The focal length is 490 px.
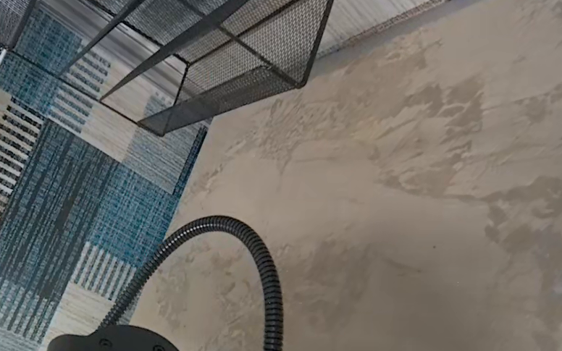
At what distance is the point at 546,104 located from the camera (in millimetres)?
415

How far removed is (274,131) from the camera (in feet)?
2.236

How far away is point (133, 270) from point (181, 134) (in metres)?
0.250

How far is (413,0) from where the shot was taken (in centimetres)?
59.3

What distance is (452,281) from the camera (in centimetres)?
38.6

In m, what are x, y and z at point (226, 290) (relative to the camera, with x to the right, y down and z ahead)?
(-0.065, 0.129, 0.581)

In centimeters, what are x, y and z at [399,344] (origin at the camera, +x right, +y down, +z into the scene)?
(8.3, 11.8, 38.6)

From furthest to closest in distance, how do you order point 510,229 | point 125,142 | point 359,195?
1. point 125,142
2. point 359,195
3. point 510,229

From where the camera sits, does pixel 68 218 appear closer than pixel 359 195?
No

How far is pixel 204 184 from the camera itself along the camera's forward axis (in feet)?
2.502

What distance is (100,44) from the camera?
81.2 cm

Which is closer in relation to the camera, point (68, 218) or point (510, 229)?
point (510, 229)

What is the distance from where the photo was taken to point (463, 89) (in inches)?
18.75

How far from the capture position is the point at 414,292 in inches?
15.80

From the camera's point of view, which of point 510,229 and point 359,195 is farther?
point 359,195

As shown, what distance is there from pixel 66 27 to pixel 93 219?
301 millimetres

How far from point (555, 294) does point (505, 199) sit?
7.6 cm

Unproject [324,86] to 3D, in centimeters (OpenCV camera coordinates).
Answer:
(4.2, -9.5, 64.6)

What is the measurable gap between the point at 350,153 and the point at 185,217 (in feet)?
1.041

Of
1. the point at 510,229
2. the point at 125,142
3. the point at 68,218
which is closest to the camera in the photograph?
the point at 510,229

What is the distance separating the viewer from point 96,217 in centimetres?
78.4

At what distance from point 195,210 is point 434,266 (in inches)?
16.44

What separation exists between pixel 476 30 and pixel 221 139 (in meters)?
0.388
